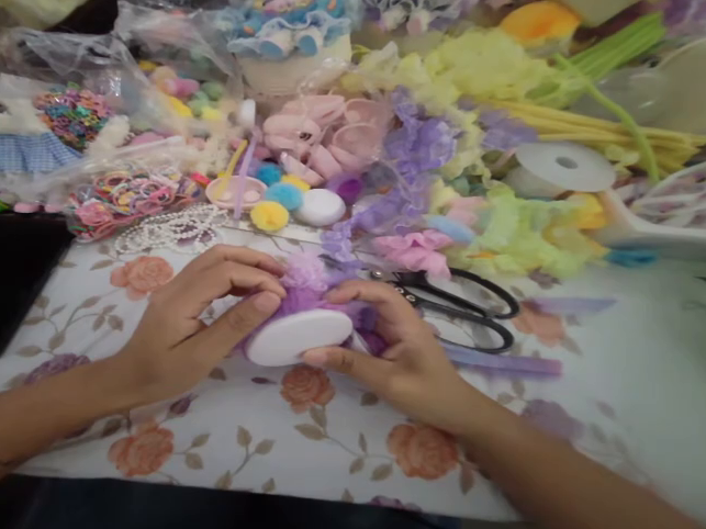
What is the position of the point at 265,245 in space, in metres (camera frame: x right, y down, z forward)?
(-0.082, -0.023, 0.315)

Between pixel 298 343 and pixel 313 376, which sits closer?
pixel 298 343

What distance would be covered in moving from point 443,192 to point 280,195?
5.95 inches

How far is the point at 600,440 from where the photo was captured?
32.0 centimetres

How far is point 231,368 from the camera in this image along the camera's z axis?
0.244m

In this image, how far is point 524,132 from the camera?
1.131 ft

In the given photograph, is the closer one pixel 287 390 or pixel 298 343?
pixel 298 343

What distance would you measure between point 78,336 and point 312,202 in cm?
25.3

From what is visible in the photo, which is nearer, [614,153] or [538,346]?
[538,346]

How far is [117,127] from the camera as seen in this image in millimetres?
260

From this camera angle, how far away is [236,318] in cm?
17.1

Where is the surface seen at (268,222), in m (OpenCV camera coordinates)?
(-0.078, -0.050, 0.308)

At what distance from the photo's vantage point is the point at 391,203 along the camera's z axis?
1.139 feet

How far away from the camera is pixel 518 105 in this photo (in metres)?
0.418

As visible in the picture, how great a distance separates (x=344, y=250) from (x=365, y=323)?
96mm

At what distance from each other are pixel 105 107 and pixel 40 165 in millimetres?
105

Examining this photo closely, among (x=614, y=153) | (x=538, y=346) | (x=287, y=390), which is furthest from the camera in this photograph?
(x=614, y=153)

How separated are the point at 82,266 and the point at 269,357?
0.194 meters

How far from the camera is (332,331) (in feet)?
0.705

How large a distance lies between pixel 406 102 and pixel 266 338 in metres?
0.299

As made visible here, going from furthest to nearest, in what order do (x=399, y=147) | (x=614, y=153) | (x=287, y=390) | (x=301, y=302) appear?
1. (x=614, y=153)
2. (x=399, y=147)
3. (x=287, y=390)
4. (x=301, y=302)

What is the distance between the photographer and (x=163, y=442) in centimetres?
20.9

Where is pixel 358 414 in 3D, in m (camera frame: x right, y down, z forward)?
(0.001, 0.140, 0.258)
